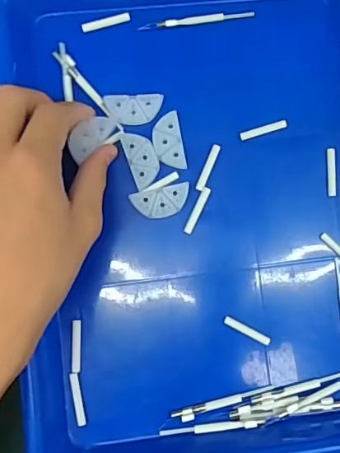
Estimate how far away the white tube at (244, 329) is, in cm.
31.6
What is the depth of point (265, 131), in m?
0.325
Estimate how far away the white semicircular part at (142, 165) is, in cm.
31.5
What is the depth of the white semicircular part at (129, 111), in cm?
31.7
